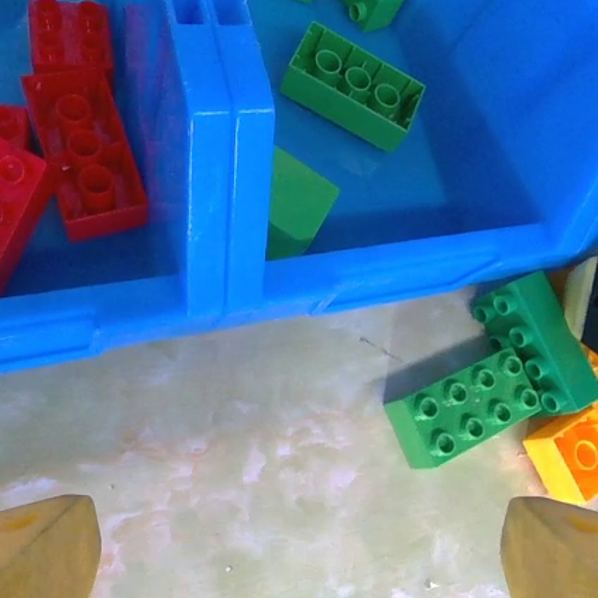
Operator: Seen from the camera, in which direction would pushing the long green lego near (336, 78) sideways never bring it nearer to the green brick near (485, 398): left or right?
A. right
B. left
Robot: B.
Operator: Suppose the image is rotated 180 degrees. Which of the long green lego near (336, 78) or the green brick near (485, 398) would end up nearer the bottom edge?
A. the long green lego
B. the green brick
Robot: A.
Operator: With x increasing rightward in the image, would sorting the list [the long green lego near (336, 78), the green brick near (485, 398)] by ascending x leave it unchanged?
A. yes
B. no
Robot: A.
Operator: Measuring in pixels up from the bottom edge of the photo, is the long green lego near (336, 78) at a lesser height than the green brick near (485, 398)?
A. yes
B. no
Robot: B.
